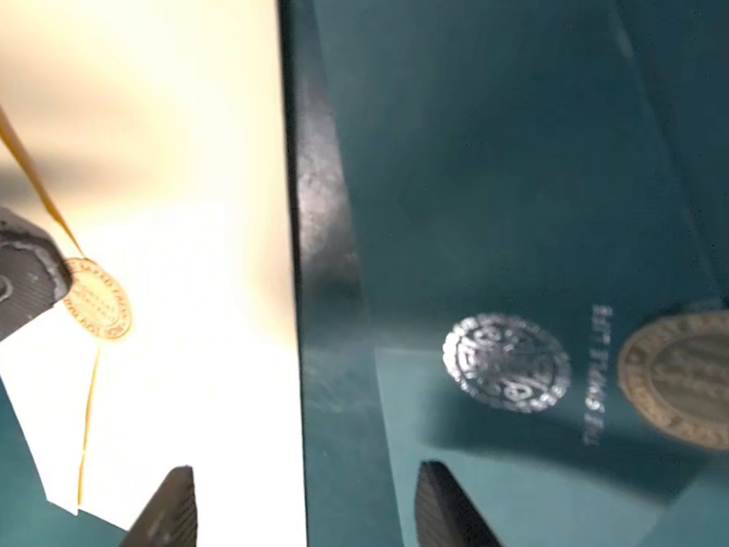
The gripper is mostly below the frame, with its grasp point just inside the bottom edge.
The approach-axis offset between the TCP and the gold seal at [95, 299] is 4.4 centimetres.
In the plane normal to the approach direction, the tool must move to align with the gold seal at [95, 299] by 5.3 centimetres left and 1.1 centimetres up.
